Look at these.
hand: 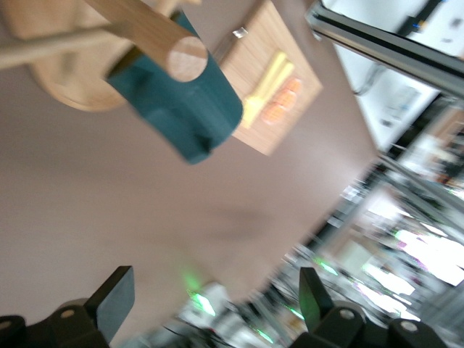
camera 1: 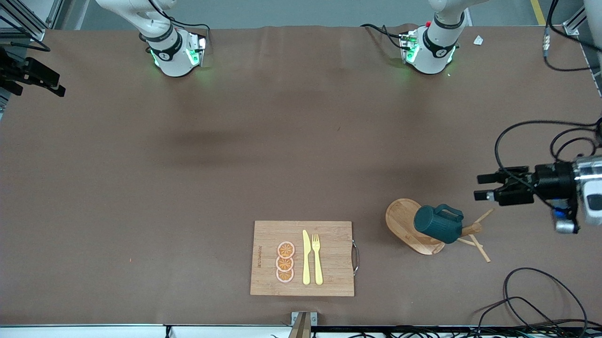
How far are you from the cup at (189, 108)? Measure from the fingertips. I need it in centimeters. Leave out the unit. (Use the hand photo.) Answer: 12.9
